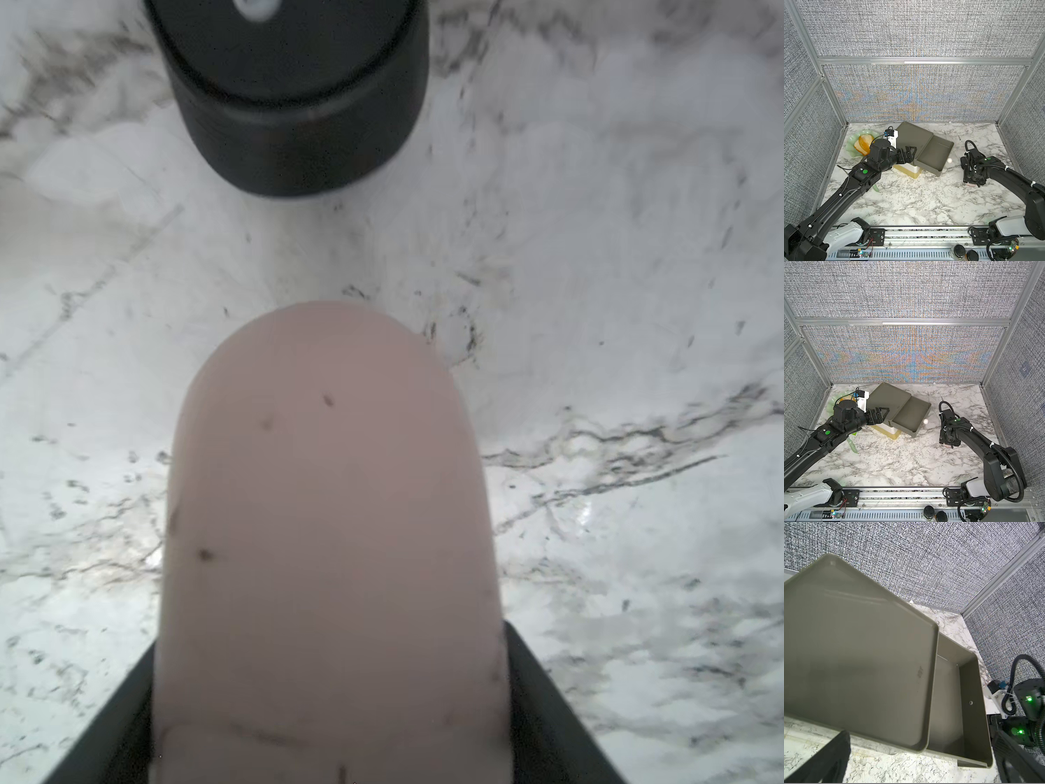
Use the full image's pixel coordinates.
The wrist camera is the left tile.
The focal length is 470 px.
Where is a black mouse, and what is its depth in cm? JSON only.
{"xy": [295, 96], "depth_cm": 9.4}
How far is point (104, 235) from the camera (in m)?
0.125
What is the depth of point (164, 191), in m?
0.123
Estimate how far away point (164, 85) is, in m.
0.118
